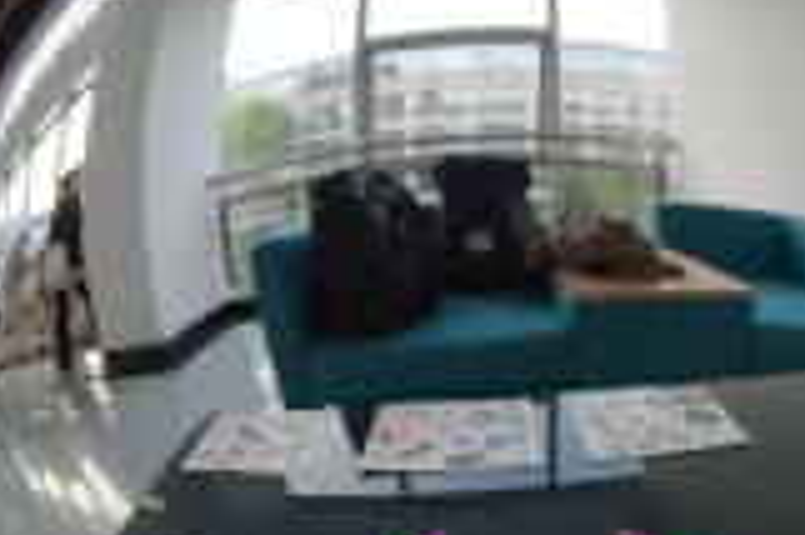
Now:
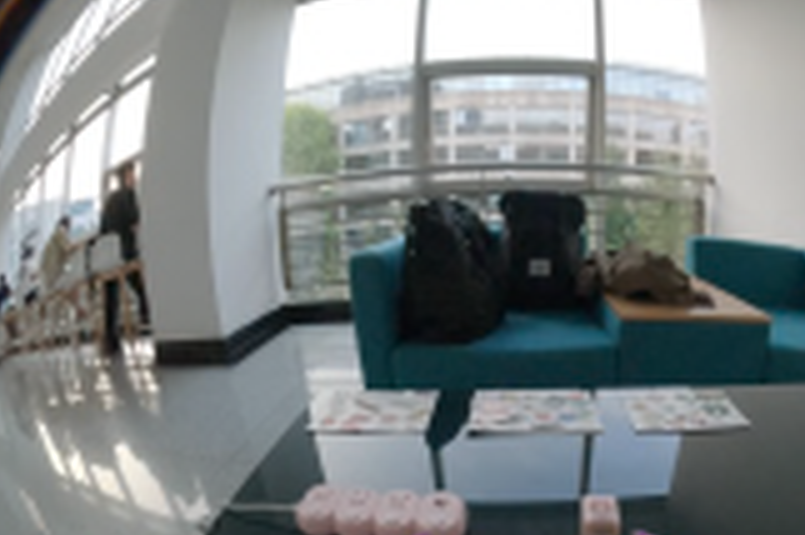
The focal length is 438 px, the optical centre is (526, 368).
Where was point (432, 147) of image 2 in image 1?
[381, 126]
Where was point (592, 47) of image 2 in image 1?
[544, 13]
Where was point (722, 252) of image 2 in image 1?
[690, 218]
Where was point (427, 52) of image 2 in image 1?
[369, 27]
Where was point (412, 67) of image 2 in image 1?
[354, 43]
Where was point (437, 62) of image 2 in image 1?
[380, 37]
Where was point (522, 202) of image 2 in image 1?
[457, 168]
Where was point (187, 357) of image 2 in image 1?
[132, 365]
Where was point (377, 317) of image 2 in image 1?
[285, 313]
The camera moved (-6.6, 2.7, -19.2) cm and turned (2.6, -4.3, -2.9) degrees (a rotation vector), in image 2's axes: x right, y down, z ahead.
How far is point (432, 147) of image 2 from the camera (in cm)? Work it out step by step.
In image 1: (381, 126)
Lens distortion: too large to triangulate
Depth ≈ 275.1 cm
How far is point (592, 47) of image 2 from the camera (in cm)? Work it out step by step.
In image 1: (544, 13)
Lens distortion: too large to triangulate
Depth ≈ 245.8 cm
